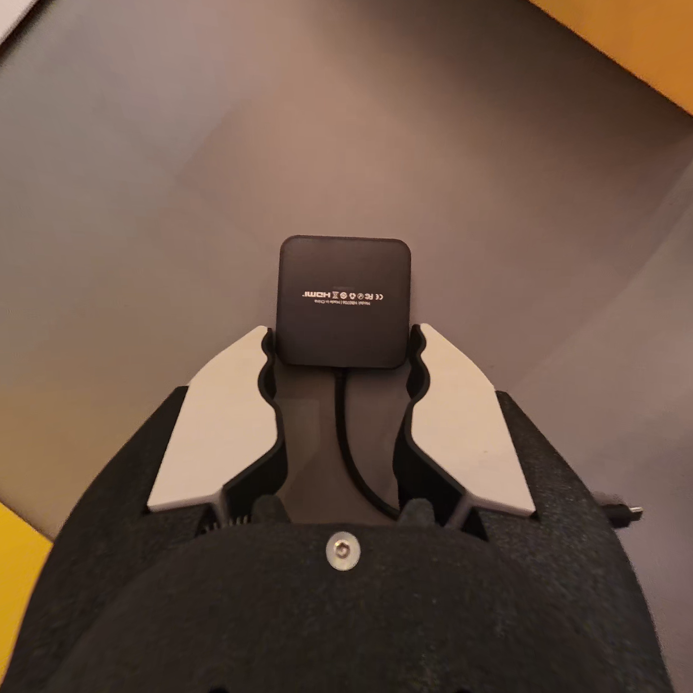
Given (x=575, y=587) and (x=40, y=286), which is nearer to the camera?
(x=575, y=587)

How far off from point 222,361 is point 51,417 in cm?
11.4

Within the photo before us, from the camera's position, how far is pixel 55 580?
0.048 meters

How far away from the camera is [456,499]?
63 millimetres

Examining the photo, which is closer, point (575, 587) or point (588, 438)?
point (575, 587)

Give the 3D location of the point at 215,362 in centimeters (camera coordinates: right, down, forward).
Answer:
(-4.5, 0.6, 9.9)

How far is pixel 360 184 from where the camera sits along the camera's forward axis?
5.87 inches

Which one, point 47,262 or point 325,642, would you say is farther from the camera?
point 47,262

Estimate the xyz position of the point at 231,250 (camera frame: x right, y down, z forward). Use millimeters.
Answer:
(-58, -49, 147)

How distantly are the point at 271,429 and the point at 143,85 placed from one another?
0.638 ft

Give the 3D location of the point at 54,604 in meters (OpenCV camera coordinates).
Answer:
(-0.046, 0.041, 0.046)

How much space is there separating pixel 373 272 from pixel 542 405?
105mm

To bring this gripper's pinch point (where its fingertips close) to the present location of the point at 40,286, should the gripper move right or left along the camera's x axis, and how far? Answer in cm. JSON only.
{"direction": "left", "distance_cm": 15.2}

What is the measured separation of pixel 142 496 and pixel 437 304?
0.133 metres

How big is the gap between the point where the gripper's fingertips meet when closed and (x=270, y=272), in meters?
0.047

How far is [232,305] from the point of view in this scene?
0.146 meters

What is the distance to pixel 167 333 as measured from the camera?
0.145 meters

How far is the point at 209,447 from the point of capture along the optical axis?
0.071 metres

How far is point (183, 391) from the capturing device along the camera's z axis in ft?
0.286

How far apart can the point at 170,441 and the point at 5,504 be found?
14.8 centimetres

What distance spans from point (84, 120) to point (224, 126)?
0.072 metres

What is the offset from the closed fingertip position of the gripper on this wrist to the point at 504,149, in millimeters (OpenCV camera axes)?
(83, -93, 6)

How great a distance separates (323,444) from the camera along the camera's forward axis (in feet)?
0.466

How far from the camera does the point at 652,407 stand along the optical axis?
14.2cm

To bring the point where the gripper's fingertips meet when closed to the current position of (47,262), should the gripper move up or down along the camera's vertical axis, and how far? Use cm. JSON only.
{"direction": "up", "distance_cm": 3.4}
